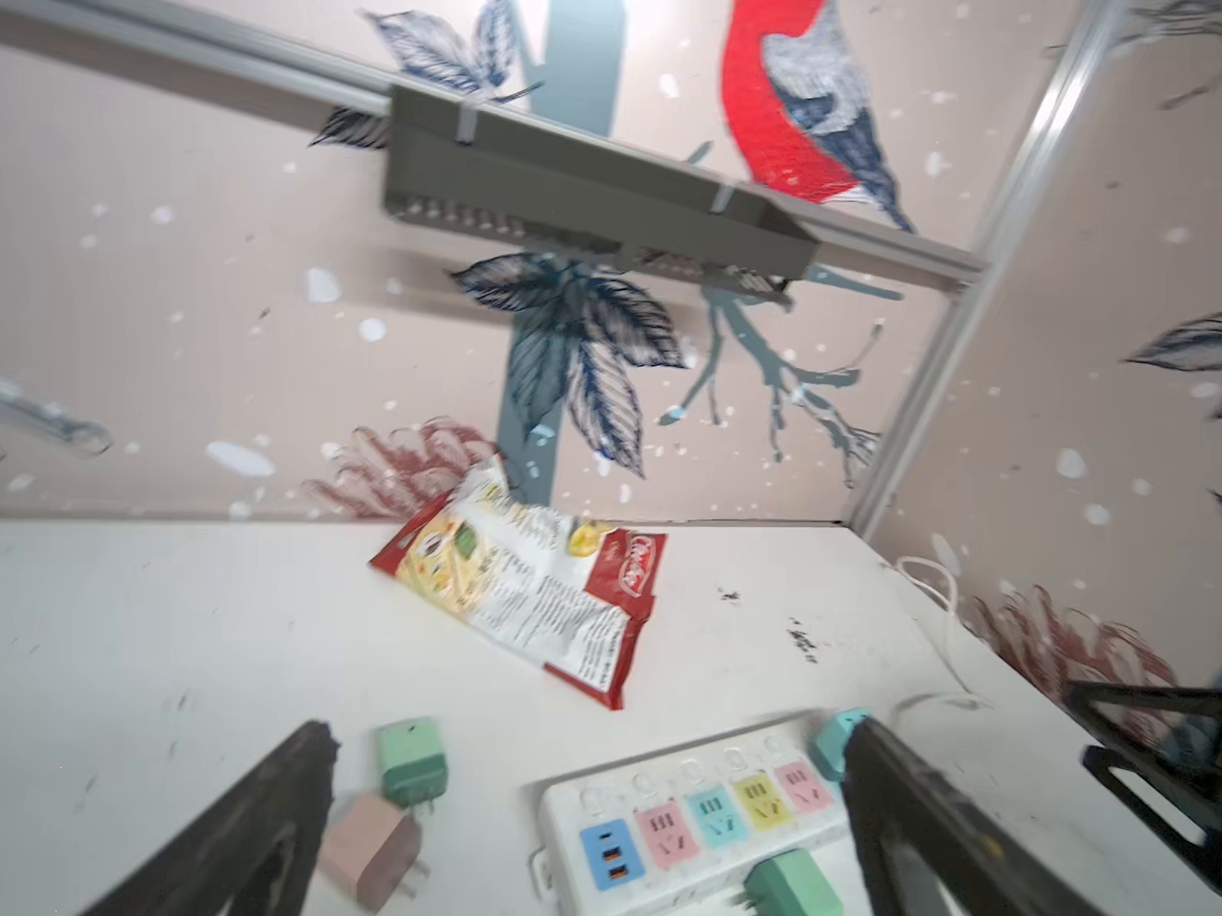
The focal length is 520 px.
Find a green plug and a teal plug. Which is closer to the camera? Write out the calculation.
Green plug: pixel (791, 893), depth ≈ 33.4 cm
Teal plug: pixel (827, 752), depth ≈ 40.7 cm
Depths: 33.4 < 40.7
Answer: green plug
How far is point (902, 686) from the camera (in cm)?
57.0
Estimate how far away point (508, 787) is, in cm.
37.9
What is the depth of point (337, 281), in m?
0.535
